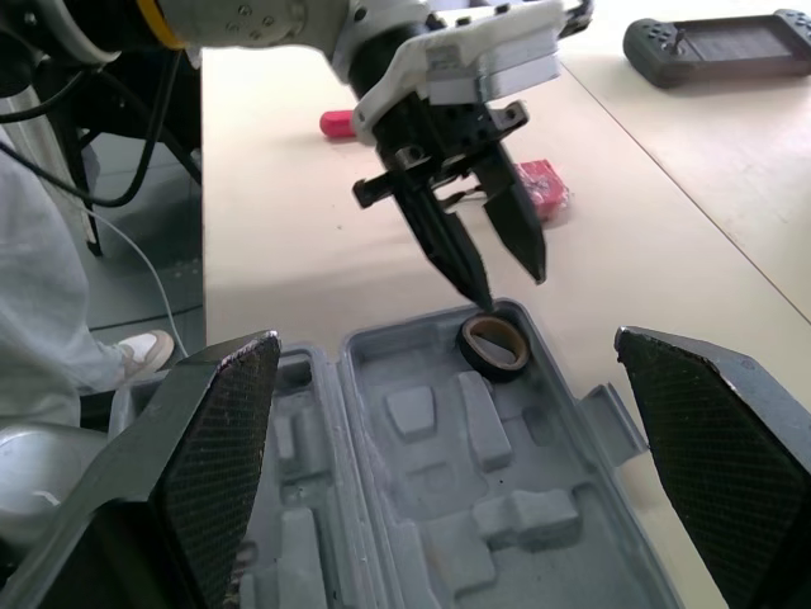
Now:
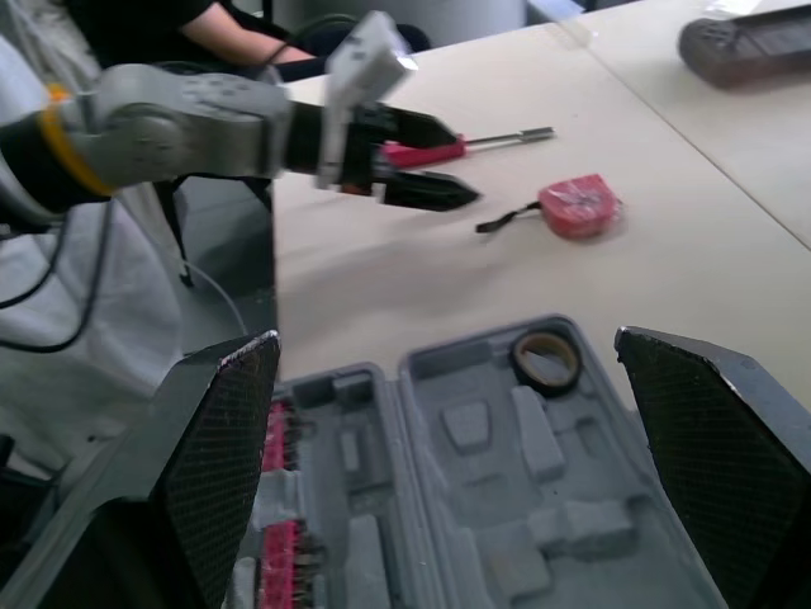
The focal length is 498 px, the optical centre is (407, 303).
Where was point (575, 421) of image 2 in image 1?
[523, 409]
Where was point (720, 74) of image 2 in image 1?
[661, 74]
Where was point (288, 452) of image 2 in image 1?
hidden
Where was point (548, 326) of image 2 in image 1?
[496, 311]
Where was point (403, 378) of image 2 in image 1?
[344, 360]
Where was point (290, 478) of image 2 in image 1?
hidden
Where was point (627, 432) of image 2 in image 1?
[574, 419]
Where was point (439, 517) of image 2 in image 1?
[381, 508]
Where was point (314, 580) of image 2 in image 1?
[242, 580]
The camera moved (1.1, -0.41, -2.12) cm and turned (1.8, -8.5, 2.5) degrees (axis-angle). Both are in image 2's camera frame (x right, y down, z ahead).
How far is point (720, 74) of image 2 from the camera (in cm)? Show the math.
Same point in image 1: (661, 74)
Lens distortion: small
Corrected for the turn = (661, 74) rotated by (-1.8, 8.5, -2.5) degrees = (746, 59)
Shift in x = 746 − 720 = 26 px
Pixels from centre = 746 − 407 = 339 px
Depth = (focal length × move right − pixels from centre × move ahead) / shift = (498 × 1.1 − 339 × (-2.12)) / 26 = (547.8 − (-718.68)) / 26 = 1266.48 / 26 = 48.7 cm
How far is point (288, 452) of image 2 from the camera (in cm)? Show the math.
Same point in image 1: hidden, so can't triangulate
Depth by eye ≈ 30.5 cm
